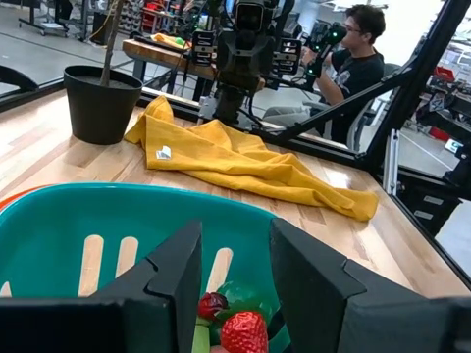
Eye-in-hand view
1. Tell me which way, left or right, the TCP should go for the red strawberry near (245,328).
Right.
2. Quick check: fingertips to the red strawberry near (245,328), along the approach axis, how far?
2.5 in.
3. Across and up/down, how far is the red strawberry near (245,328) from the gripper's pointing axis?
0.4 in to the right; 4.1 in down.
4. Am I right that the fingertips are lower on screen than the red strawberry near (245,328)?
No.
